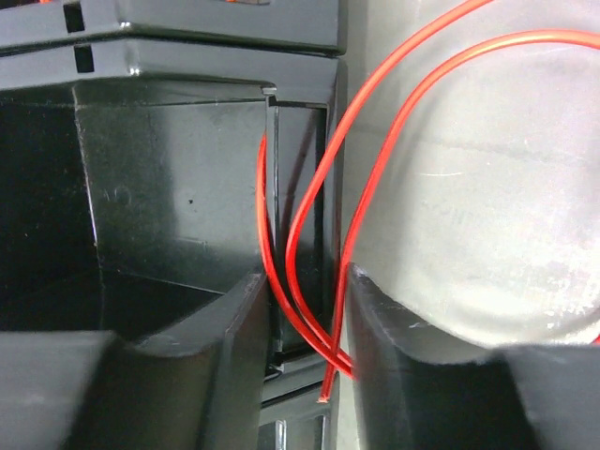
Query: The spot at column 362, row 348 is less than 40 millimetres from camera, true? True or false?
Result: False
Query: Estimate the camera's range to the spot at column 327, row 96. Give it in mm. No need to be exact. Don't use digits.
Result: One hundred twenty millimetres
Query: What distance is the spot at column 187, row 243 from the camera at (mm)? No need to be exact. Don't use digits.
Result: Two hundred two millimetres
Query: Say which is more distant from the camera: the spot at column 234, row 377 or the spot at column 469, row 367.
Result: The spot at column 234, row 377
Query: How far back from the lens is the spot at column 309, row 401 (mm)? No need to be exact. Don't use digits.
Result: One hundred forty-two millimetres
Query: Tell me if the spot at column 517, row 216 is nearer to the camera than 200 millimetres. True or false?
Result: True
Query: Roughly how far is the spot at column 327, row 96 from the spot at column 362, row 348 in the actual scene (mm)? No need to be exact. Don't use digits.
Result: Seventy-nine millimetres
